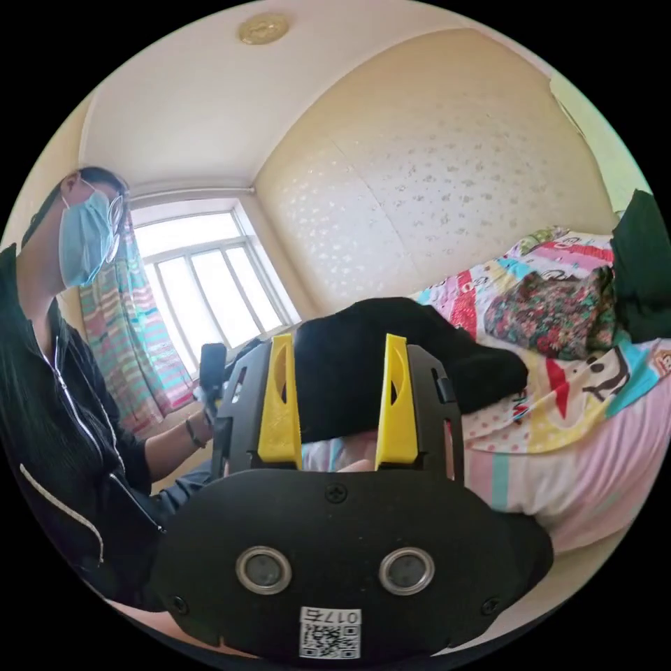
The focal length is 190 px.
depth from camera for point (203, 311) 6.4 ft.
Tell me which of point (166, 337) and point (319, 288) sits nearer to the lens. Point (166, 337).
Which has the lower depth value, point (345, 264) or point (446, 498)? Point (446, 498).
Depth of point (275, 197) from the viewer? 7.6 ft.
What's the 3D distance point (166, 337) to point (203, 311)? 2.2 ft.
